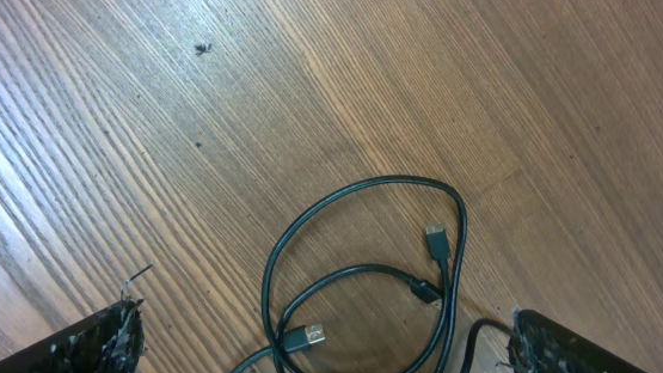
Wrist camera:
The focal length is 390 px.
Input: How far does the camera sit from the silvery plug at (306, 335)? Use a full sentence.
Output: The silvery plug at (306, 335) appears at a camera distance of 0.288 metres.
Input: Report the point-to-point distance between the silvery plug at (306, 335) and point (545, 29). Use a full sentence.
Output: The actual distance between the silvery plug at (306, 335) and point (545, 29) is close to 0.302 metres.
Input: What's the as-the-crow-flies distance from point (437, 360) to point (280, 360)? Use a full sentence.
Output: Point (437, 360) and point (280, 360) sit about 0.125 metres from each other.
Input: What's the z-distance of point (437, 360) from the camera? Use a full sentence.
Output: The camera depth at point (437, 360) is 0.307 metres.
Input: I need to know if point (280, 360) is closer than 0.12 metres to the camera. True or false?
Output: false
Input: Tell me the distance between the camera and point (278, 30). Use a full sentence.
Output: In camera coordinates, point (278, 30) has a depth of 0.275 metres.
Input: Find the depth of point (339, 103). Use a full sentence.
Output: From the lens, point (339, 103) is about 0.284 metres away.
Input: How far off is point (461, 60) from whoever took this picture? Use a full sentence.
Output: Seen from the camera, point (461, 60) lies at a depth of 0.297 metres.
